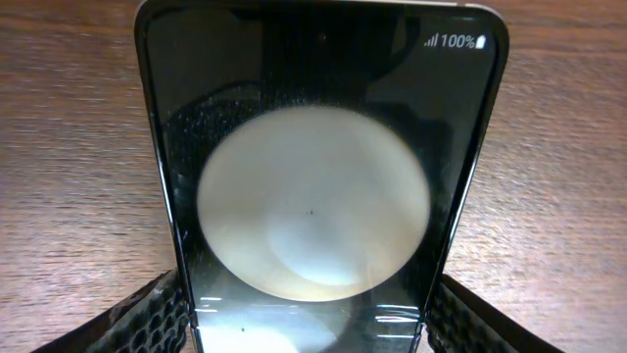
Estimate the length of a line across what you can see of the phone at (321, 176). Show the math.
Actual size ≈ 7.2 cm
Opposite edges: (161, 176), (470, 176)
Apparent size = 470 - 161 = 309 px
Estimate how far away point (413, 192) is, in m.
0.074
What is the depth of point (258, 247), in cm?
7.9
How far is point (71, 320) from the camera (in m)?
0.118
